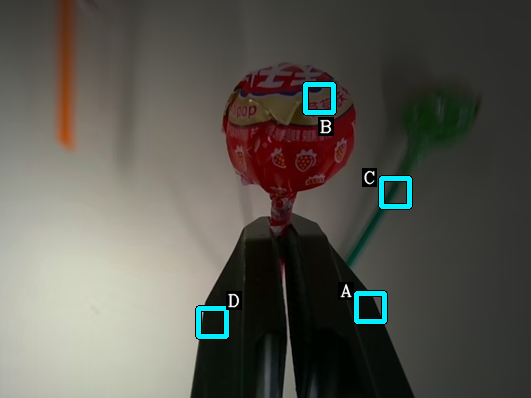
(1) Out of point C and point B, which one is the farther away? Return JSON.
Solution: {"result": "point C"}
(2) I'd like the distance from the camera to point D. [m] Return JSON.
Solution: {"result_m": 0.063}
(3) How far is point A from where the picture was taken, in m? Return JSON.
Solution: {"result_m": 0.065}
